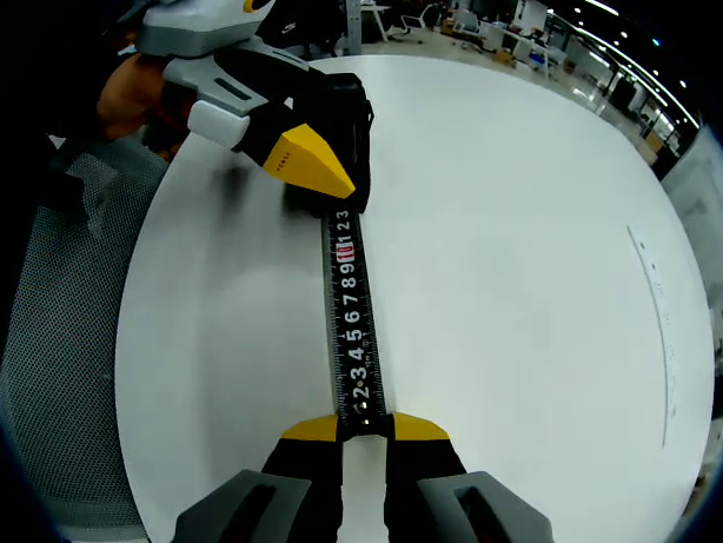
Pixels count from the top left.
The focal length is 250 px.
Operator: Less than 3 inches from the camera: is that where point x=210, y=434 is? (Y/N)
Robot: N
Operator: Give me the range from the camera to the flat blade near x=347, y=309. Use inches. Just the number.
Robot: 4.8
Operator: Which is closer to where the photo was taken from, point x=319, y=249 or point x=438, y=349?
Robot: point x=438, y=349
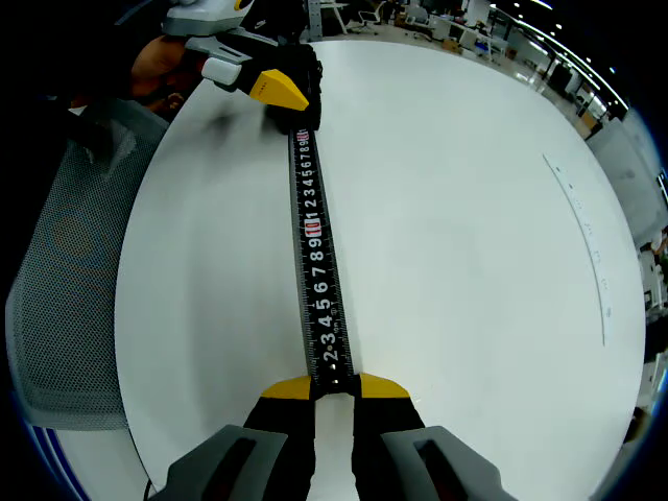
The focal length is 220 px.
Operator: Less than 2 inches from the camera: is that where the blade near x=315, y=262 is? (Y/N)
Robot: N
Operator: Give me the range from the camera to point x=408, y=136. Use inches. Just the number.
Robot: 6.9
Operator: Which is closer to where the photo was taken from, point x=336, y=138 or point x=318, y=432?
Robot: point x=318, y=432
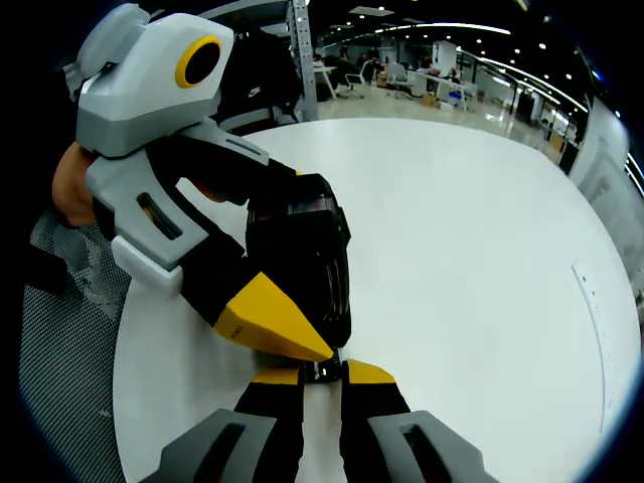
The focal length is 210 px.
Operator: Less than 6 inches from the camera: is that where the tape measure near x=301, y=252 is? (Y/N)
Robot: Y
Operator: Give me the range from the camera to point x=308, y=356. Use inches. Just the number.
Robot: 3.5
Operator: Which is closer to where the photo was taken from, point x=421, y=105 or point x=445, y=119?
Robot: point x=445, y=119
